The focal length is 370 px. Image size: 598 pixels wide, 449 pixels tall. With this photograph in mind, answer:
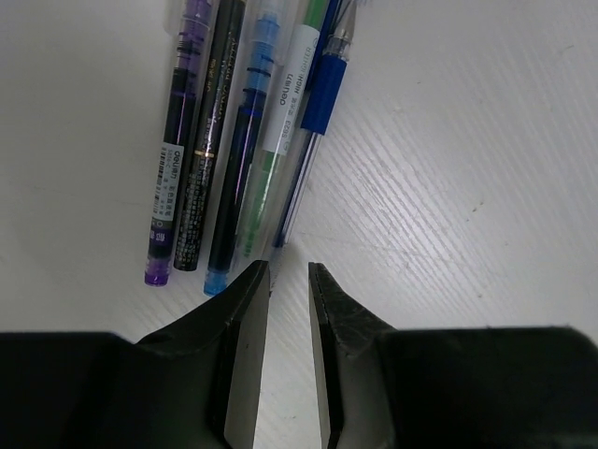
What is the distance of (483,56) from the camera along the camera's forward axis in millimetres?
157

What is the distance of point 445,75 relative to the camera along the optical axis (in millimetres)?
156

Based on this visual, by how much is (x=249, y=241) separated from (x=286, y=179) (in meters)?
0.03

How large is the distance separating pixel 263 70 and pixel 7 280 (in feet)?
0.44

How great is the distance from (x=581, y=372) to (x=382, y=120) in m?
0.14

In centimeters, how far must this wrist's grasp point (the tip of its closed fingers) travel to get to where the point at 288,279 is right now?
1.8

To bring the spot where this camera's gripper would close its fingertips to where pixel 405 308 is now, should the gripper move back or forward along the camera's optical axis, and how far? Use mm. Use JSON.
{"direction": "forward", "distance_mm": 29}

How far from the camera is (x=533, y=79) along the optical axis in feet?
0.53

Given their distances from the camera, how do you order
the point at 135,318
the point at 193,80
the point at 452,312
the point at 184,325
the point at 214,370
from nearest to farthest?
the point at 214,370
the point at 184,325
the point at 193,80
the point at 135,318
the point at 452,312

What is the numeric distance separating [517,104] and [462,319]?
0.10 meters

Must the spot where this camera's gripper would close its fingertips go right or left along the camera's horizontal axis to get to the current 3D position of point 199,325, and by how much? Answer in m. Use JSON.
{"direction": "left", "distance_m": 0.017}

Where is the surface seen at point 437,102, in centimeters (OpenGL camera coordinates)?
(5.9, 5.5, -15.8)

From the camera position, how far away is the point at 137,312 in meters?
0.16

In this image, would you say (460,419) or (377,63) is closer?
(460,419)

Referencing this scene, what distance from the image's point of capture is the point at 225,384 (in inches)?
2.78

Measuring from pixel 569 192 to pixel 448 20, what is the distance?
0.10 meters

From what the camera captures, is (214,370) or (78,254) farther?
(78,254)

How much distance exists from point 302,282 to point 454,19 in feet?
0.43

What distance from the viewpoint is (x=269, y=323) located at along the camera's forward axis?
170 mm

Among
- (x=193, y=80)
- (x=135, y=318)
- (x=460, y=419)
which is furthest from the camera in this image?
(x=135, y=318)

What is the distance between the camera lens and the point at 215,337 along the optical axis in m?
0.07

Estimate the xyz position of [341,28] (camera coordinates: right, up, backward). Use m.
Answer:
(0.016, 0.079, -0.143)

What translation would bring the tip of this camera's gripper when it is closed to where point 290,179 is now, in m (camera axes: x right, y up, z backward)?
(0.001, 0.038, -0.006)

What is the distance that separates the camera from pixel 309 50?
142 mm

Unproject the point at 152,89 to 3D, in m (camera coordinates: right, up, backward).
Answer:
(-0.058, 0.054, -0.141)

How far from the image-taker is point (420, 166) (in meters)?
0.16
